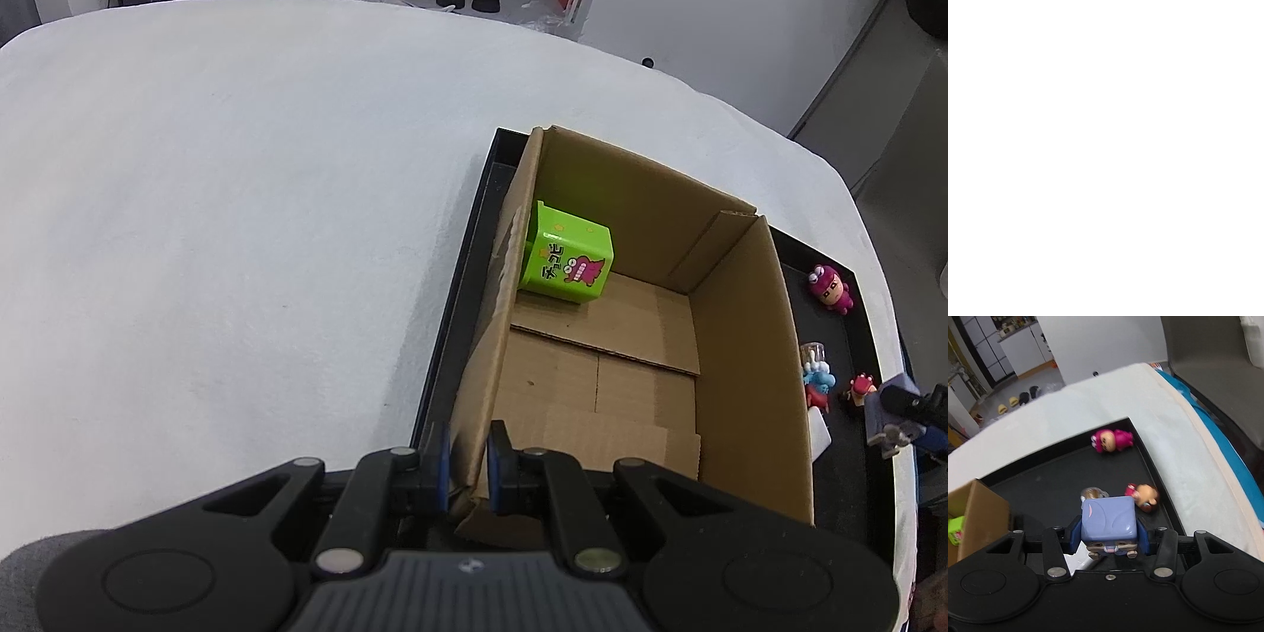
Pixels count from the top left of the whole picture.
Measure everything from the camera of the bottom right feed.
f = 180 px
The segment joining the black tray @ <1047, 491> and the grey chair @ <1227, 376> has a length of 23 in.
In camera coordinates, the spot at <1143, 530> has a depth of 4 in.
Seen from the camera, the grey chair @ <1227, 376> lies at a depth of 16 in.
